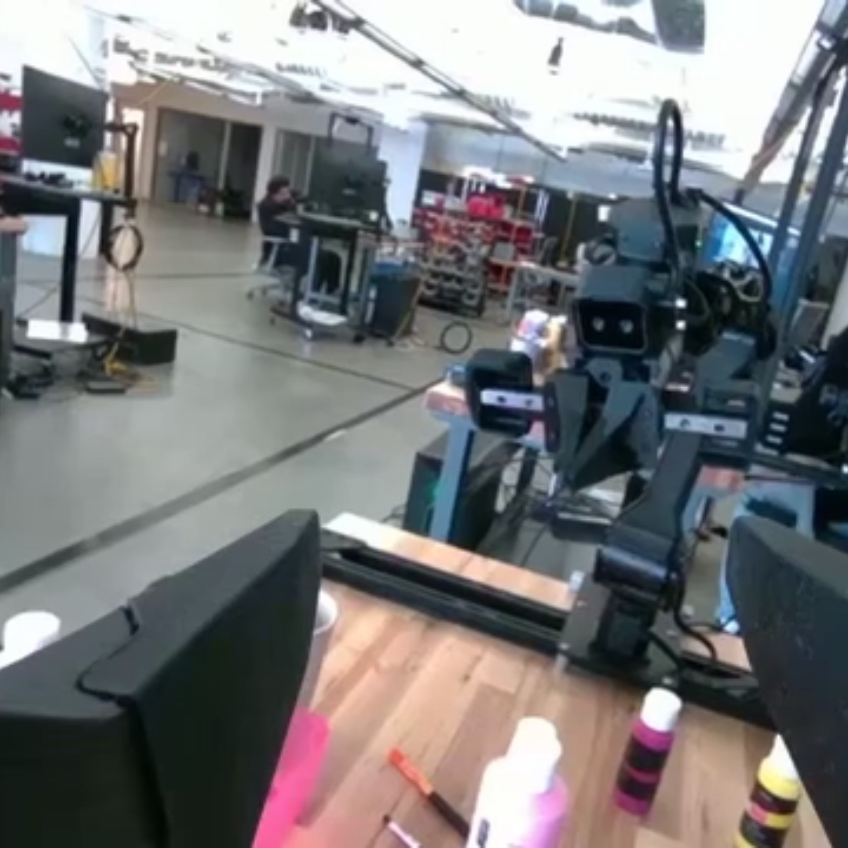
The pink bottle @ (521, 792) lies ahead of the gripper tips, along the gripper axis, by 22.7 centimeters.
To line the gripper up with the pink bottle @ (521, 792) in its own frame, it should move 2.2 centimeters to the right and 27.2 centimeters down.
